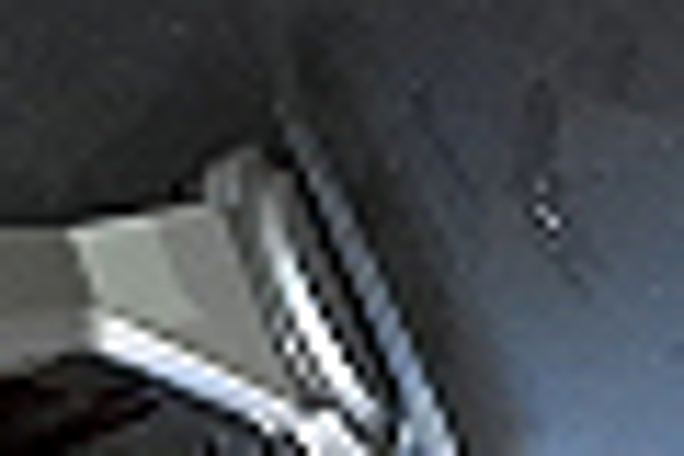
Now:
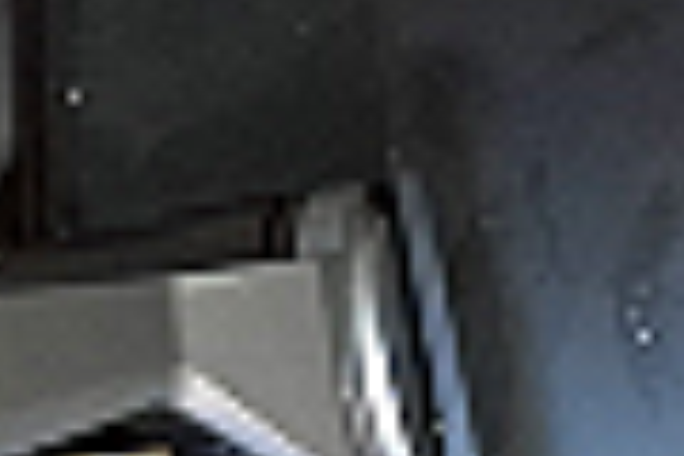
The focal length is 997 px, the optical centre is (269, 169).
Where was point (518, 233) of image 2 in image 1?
[417, 162]
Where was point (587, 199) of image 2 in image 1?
[471, 115]
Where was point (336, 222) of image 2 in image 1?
[233, 179]
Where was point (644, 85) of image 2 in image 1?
out of view
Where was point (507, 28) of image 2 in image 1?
out of view
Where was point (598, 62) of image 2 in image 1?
out of view
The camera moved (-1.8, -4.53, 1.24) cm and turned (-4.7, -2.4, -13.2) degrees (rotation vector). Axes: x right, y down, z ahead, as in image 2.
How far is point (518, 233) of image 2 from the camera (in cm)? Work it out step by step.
Match in image 1: (417, 162)
Lens distortion: small
Without the rotation = (417, 162) rotated by (4.7, 2.4, 13.2) degrees = (467, 120)
Parallax in y = 120 − 233 = -113 px
Pixels from centre = 120 − 169 = -49 px
Depth = (focal length × move down − pixels from centre × move ahead) ÷ parallax = (997 × (-4.53) − (-49) × 1.24) ÷ (-113) = (-4516.41 − (-60.76)) ÷ (-113) = -4455.65 ÷ (-113) = 39.4 cm
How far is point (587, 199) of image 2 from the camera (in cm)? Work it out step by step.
Match in image 1: (471, 115)
Lens distortion: small
Without the rotation = (471, 115) rotated by (4.7, 2.4, 13.2) degrees = (532, 86)
Parallax in y = 86 − 199 = -113 px
Pixels from centre = 86 − 169 = -83 px
Depth = (focal length × move down − pixels from centre × move ahead) ÷ parallax = (997 × (-4.53) − (-83) × 1.24) ÷ (-113) = (-4516.41 − (-102.92)) ÷ (-113) = -4413.49 ÷ (-113) = 39.1 cm
